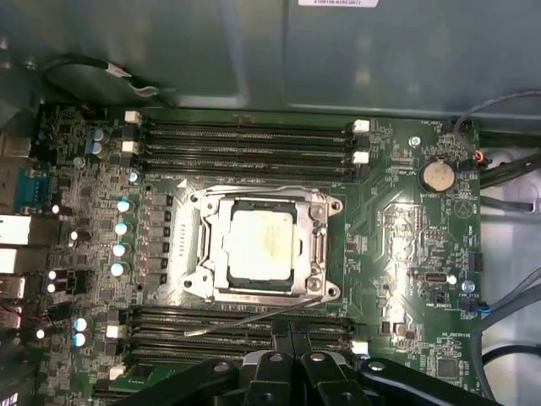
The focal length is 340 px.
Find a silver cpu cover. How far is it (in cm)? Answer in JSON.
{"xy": [262, 255], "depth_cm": 21.2}
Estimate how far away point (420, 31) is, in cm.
14.2
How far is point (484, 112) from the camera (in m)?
0.218
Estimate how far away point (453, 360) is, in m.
0.211
